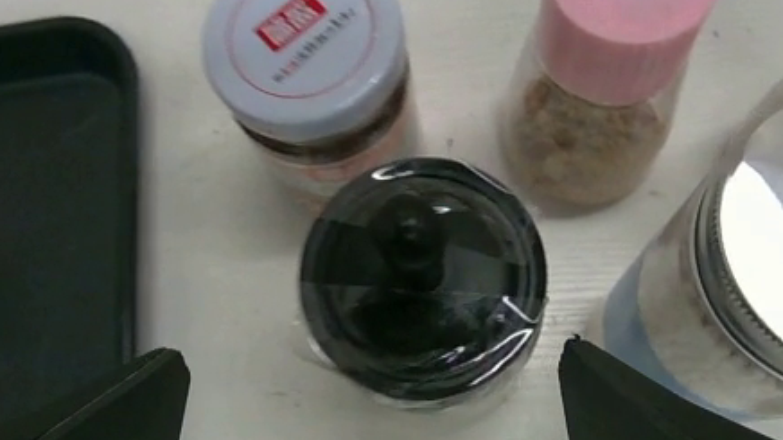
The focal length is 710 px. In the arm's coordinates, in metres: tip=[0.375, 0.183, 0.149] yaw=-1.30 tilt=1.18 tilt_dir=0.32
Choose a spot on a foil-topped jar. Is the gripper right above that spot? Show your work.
Foil-topped jar: pixel (424, 264)
Where the gripper would land: (384, 376)
Error right in the picture ≈ 0.012 m
Error up in the picture ≈ 0.018 m
Picture right, in the arm's axes = (cos(yaw), sin(yaw)) = (cos(-1.30), sin(-1.30)) = (0.267, -0.964)
Picture up, in the arm's axes = (-sin(yaw), cos(yaw)) = (0.964, 0.267)
Move = error right × picture right + error up × picture up = 0.012 × (0.267, -0.964) + 0.018 × (0.964, 0.267) = (0.021, -0.007) m
New position = tip + move = (0.375, 0.183) + (0.021, -0.007) = (0.396, 0.176) m
Distance to move = √(0.021² + (-0.007)²) = 0.022 m
Lined up (within 0.02 m)? 0.022 ≥ 0.02, so no
